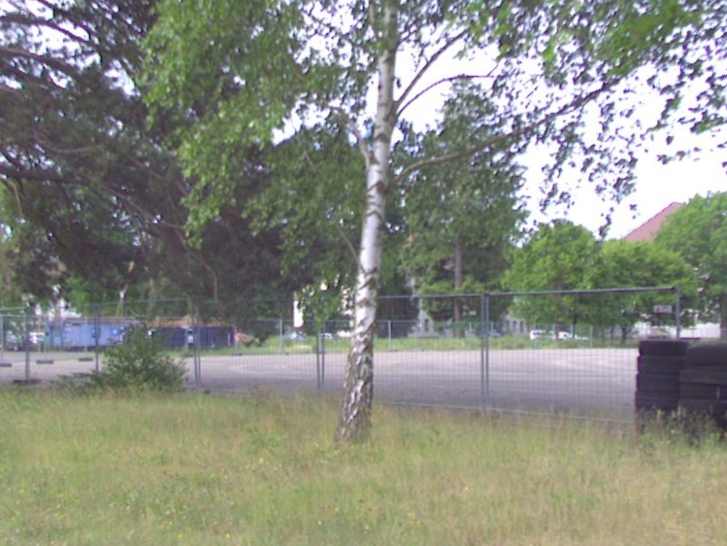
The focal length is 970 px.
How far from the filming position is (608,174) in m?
10.4

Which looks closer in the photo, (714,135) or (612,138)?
(714,135)

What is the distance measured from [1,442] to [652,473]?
246 inches

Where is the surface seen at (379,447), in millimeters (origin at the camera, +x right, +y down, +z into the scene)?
(146, 1674, 9534)

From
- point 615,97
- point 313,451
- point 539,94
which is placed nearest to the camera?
point 313,451

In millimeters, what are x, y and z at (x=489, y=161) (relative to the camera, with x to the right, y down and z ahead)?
(1368, -1175, 10776)

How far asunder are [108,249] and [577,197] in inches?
575

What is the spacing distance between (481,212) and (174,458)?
13.5 ft

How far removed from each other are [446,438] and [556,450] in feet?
3.61

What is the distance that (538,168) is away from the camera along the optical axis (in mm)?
10487

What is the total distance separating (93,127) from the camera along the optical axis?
1253cm

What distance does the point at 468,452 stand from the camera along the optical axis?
9.08 m

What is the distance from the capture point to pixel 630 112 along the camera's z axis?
10.0 meters

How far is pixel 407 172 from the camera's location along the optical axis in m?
10.2

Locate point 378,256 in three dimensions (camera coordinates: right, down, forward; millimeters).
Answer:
(139, -155, 9712)

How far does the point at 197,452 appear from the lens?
32.7ft

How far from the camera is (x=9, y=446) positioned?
9.21 meters

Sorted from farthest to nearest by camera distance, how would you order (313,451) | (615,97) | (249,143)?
(615,97), (249,143), (313,451)

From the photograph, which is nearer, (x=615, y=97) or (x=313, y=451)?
(x=313, y=451)

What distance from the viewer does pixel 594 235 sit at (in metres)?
9.75

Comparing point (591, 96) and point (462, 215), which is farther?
point (462, 215)

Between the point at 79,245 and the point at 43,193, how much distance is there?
1.69m

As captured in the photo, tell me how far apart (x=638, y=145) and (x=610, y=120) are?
1158 mm
